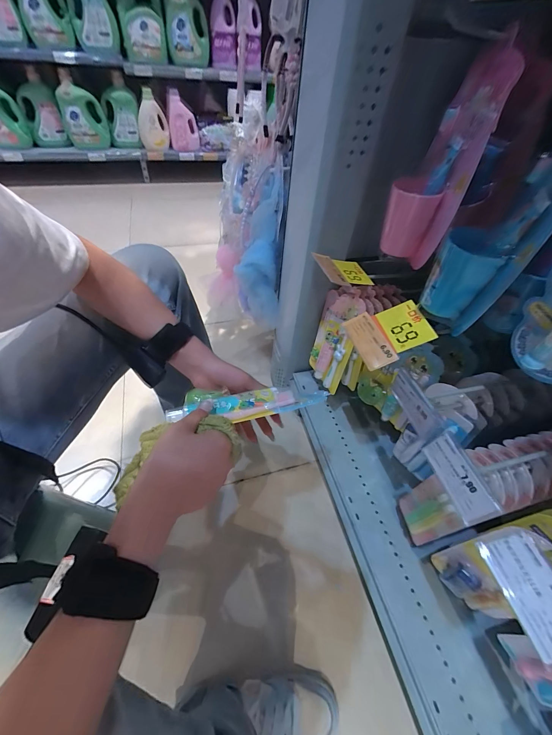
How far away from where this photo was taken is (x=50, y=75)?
1481mm

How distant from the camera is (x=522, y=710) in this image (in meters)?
0.392

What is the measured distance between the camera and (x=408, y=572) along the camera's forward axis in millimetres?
484

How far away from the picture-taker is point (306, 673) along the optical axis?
1.687ft

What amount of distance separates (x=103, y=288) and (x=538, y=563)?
516 mm

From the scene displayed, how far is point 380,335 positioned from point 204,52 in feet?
6.666

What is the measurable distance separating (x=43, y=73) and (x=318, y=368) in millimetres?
2089

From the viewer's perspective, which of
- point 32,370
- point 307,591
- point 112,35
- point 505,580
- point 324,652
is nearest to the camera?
point 505,580

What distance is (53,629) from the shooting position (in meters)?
0.165

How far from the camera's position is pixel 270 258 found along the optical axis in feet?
2.180

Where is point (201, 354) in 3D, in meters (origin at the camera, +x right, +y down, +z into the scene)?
(-0.105, -0.018, 0.419)

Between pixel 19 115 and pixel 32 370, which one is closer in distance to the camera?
pixel 32 370

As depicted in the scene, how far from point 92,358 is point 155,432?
19.3 centimetres

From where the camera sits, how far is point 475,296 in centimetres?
32.7

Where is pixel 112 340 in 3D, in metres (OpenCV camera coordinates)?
(-0.230, -0.038, 0.418)

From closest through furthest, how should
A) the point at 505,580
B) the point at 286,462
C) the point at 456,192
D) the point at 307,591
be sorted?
the point at 505,580 → the point at 456,192 → the point at 307,591 → the point at 286,462

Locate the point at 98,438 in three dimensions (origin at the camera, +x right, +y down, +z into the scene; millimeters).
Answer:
(-492, 197, 821)

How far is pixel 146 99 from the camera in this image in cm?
161.6

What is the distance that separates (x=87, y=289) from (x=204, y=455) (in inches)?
11.04

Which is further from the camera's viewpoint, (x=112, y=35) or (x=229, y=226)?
(x=112, y=35)

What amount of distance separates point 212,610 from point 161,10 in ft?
7.699

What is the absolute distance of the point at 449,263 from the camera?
321 mm

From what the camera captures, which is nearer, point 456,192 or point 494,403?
point 456,192
